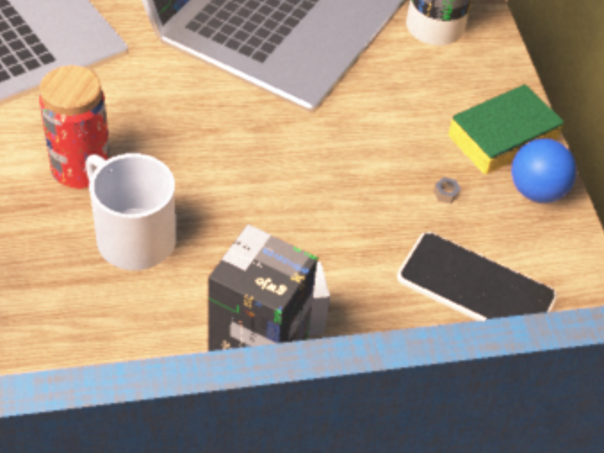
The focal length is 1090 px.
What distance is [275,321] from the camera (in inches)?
34.68

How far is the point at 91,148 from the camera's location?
3.744 feet

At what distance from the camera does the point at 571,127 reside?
64.80 inches

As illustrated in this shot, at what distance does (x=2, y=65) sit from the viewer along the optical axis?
1.280 metres

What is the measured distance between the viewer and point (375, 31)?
4.480ft

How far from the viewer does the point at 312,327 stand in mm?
1079

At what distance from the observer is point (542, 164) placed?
117.2 centimetres

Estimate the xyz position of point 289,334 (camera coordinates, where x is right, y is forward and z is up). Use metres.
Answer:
(-0.010, 0.926, -0.092)

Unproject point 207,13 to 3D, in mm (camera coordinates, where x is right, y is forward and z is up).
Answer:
(-117, 1362, 265)

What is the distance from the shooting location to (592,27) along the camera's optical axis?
60.72 inches

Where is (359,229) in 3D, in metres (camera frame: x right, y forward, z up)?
(0.062, 1.182, -0.003)

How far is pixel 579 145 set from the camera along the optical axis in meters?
1.620
